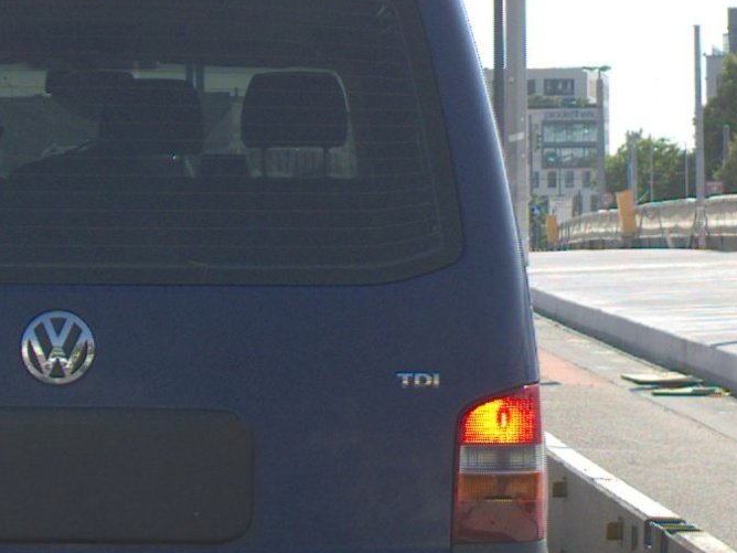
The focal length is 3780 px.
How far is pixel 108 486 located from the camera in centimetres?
672

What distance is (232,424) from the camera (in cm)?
664

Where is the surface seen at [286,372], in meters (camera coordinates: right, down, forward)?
(-0.14, 0.17, 6.65)

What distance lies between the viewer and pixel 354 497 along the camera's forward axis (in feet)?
22.1

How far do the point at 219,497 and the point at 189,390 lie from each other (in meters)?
0.22

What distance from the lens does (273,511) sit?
6721mm

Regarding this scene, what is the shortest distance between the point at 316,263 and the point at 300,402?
0.25 metres

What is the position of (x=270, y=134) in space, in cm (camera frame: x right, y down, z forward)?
(-18, -25, 678)

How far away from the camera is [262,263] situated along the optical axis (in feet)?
21.9

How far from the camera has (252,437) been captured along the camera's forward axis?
662 cm

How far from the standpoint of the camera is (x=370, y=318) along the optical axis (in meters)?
6.68

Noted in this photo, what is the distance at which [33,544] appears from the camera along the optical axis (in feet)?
21.7

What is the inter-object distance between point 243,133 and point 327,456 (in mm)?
592

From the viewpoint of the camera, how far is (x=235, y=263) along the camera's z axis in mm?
6694

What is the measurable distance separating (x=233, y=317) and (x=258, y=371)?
0.36 ft

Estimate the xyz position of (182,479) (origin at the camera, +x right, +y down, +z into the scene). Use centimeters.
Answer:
(-33, 36, 679)

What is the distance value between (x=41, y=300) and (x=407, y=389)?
2.21 ft

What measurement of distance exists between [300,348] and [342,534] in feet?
1.11
